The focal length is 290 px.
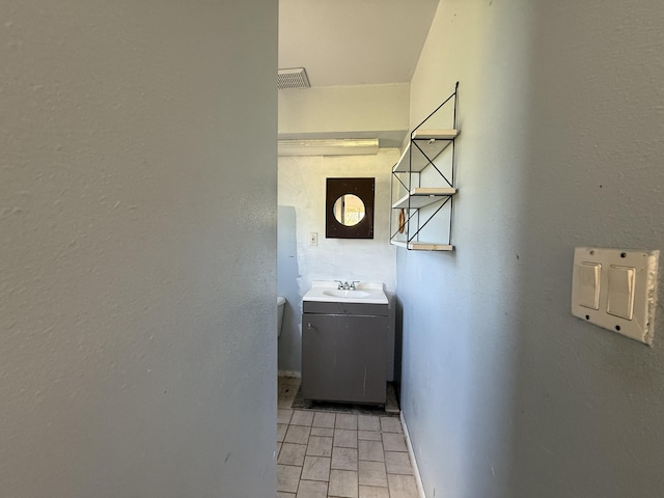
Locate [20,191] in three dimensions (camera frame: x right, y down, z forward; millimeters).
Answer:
(-301, -56, 281)

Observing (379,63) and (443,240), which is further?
(379,63)

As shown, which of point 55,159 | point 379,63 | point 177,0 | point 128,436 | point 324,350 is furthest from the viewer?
point 324,350

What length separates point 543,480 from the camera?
0.57 m

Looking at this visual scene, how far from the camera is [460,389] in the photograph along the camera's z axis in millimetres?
974

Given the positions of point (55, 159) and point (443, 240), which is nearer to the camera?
point (55, 159)

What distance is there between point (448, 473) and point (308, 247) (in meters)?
1.83

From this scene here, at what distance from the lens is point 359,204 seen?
2494 millimetres

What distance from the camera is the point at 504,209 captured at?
73 cm

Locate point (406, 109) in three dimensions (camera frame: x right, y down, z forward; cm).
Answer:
(51, -96, 200)

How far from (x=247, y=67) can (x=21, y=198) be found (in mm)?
616

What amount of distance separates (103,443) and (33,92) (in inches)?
16.2

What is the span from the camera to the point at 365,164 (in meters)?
2.46

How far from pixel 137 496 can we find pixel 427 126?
1620mm

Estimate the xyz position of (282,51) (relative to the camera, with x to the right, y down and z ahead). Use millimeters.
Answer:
(-284, -1137, 1676)

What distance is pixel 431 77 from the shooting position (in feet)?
4.72

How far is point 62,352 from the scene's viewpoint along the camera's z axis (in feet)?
1.06

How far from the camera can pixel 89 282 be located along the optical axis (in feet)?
1.16

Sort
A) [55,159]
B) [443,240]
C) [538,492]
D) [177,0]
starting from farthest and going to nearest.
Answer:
[443,240] > [538,492] > [177,0] > [55,159]

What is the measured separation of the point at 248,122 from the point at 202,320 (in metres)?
0.50

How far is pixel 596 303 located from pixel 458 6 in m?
1.16

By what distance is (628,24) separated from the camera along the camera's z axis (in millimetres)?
421

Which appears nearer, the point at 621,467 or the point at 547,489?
the point at 621,467
